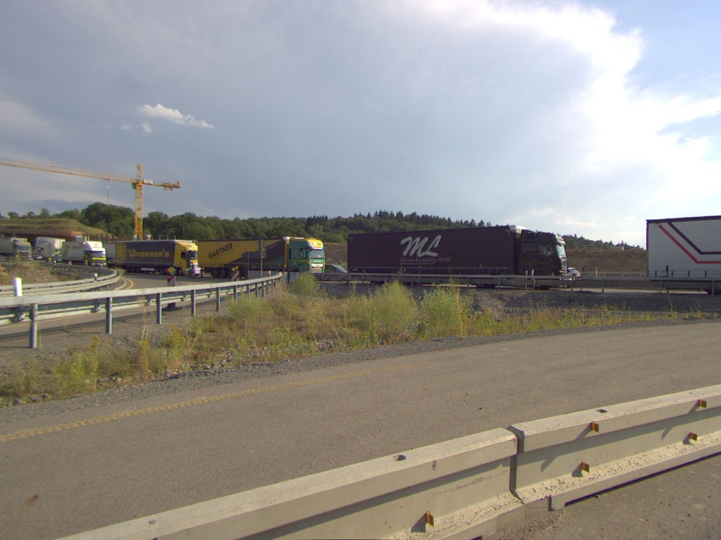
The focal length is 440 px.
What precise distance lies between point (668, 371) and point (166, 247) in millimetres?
53861

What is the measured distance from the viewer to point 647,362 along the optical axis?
6.90m

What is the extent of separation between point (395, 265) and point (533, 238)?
10.1m

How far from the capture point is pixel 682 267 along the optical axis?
24.3 m

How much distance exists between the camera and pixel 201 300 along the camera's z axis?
1839cm

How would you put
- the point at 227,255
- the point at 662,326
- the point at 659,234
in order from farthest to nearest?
1. the point at 227,255
2. the point at 659,234
3. the point at 662,326

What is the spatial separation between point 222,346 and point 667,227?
2467 cm

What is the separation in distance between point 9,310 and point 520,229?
2712 centimetres

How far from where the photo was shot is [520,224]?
30826 millimetres

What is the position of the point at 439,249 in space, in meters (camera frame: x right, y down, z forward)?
(5.64, -1.44, 32.16)

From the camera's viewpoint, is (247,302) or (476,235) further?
(476,235)

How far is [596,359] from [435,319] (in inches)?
241

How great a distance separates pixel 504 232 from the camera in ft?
96.9

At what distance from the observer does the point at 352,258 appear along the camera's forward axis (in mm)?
36731

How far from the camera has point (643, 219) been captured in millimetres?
25315

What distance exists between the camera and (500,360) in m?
6.81

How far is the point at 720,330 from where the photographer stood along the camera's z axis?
10363 mm

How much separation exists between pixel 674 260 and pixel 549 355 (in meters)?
22.2

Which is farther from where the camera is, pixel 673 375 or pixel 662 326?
pixel 662 326

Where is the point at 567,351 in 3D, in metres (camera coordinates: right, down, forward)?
(3.50, 1.32, 7.59)

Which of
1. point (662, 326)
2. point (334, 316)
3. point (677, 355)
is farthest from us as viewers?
point (334, 316)

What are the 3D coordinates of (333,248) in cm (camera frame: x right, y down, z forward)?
(-417, -329, 6903)

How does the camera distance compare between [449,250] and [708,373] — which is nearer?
[708,373]
